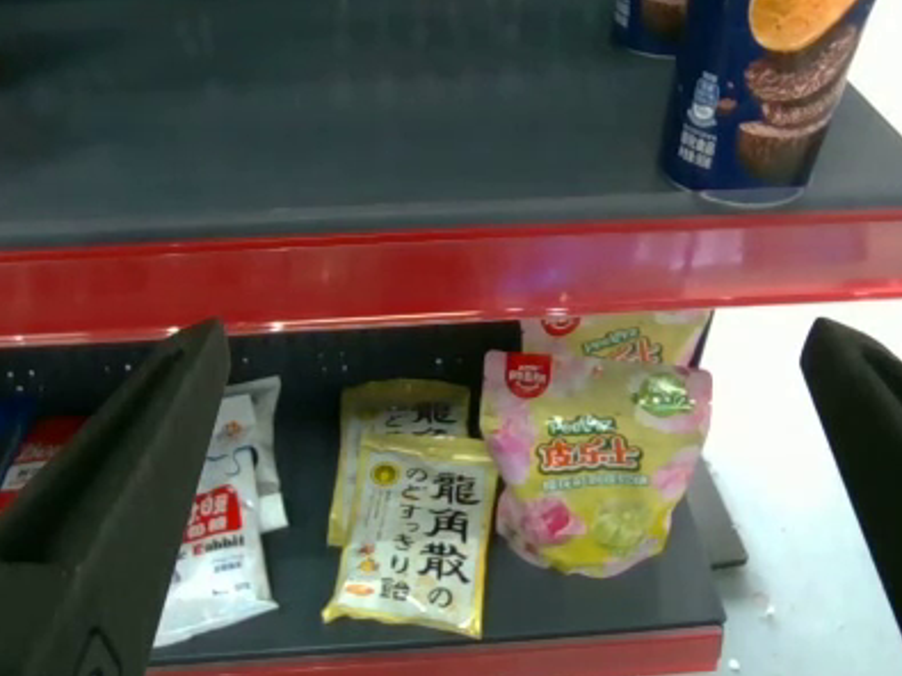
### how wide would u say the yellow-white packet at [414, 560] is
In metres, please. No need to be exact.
Close to 0.12 metres.

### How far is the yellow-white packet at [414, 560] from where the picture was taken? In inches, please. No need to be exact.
It's about 26 inches away.

